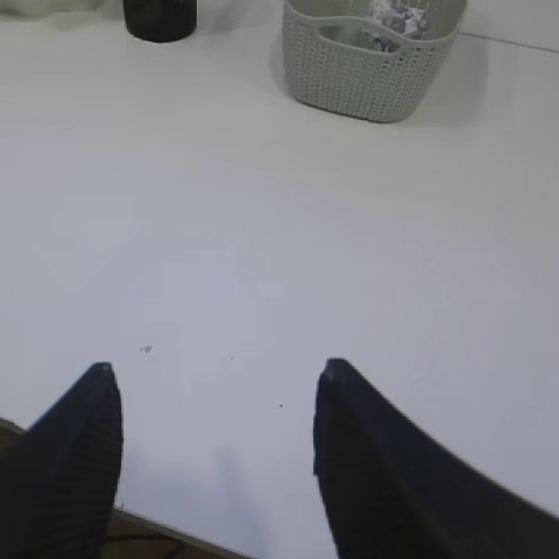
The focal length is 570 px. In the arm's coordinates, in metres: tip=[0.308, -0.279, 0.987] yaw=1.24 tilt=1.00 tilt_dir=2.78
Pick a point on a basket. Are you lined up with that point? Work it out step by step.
Basket: at (365, 69)
Going straight down, the gripper lands at: (194, 532)
Offset right in the image ≈ 0.146 m
Offset up in the image ≈ 0.357 m
Image right, in the arm's axes = (cos(yaw), sin(yaw)) = (cos(1.24), sin(1.24)) = (0.325, 0.946)
Image up, in the arm's axes = (-sin(yaw), cos(yaw)) = (-0.946, 0.325)
Move = offset right × image right + offset up × image up = 0.146 × (0.325, 0.946) + 0.357 × (-0.946, 0.325) = (-0.290, 0.254) m
Goal = tip + move = (0.308, -0.279) + (-0.290, 0.254) = (0.018, -0.025) m
Length of the move = √((-0.290)² + 0.254²) = 0.386 m
Lined up (within 0.02 m)? 0.386 ≥ 0.02, so no
